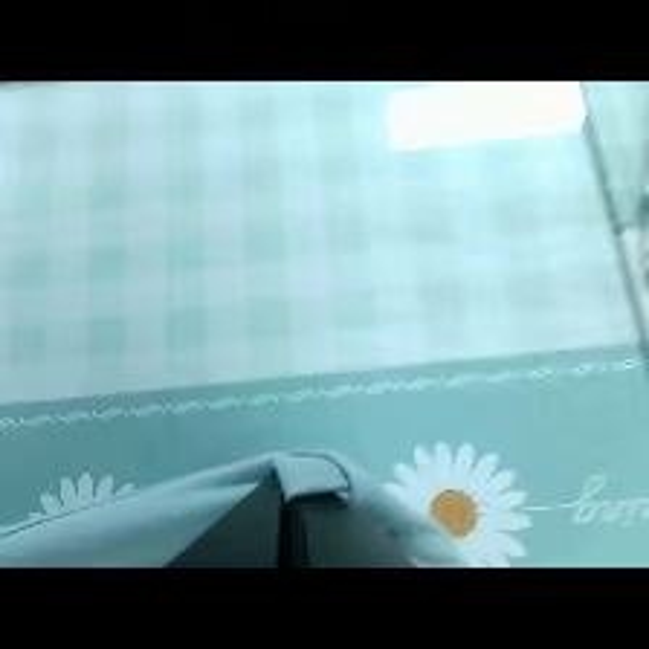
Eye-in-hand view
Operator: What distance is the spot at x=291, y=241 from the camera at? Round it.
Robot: Measured from the camera, the spot at x=291, y=241 is 65 cm away.
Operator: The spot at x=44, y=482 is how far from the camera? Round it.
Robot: The depth of the spot at x=44, y=482 is 60 cm.
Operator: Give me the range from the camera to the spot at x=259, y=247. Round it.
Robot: The camera depth at the spot at x=259, y=247 is 65 cm.
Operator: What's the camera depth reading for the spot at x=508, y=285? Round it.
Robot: The distance between the camera and the spot at x=508, y=285 comes out to 61 cm.
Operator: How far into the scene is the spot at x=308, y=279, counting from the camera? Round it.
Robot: From the viewpoint of this photo, the spot at x=308, y=279 is 64 cm away.
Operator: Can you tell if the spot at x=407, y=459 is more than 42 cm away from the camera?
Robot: yes
